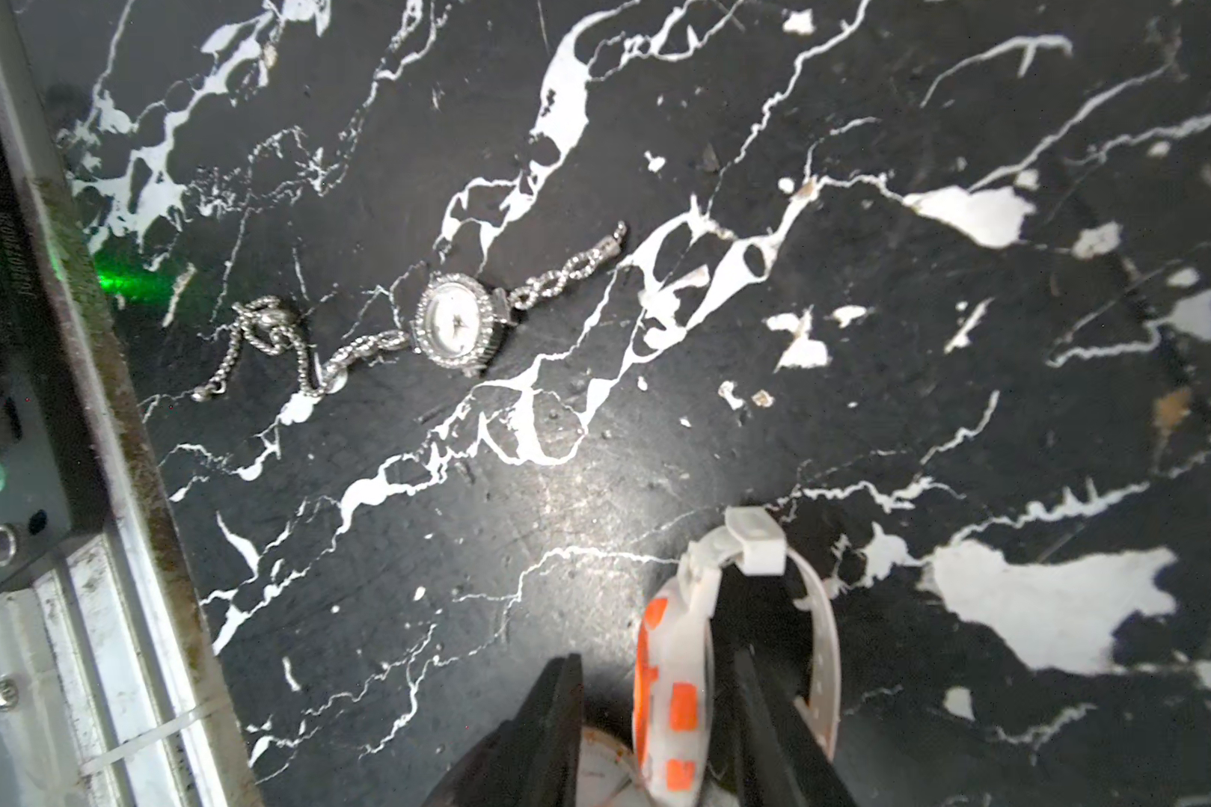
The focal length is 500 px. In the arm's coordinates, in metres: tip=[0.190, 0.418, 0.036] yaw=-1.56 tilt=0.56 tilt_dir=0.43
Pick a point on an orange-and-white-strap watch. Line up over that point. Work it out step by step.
Orange-and-white-strap watch: at (672, 721)
Where the gripper would land: (688, 685)
Error right in the picture ~ -0.001 m
Error up in the picture ~ -0.002 m
Picture right, in the arm's axes = (cos(yaw), sin(yaw)) = (cos(-1.56), sin(-1.56)) = (0.011, -1.000)
Picture up, in the arm's axes = (-sin(yaw), cos(yaw)) = (1.000, 0.011)
Move = error right * picture right + error up * picture up = -0.001 * (0.011, -1.000) + (-0.002) * (1.000, 0.011) = (-0.002, 0.001) m
Target = tip + move = (0.190, 0.418) + (-0.002, 0.001) = (0.188, 0.419) m
Distance to move = sqrt((-0.002)**2 + 0.001**2) = 0.002 m
Lined up before the move (within 0.02 m)? 0.002 < 0.02, so yes
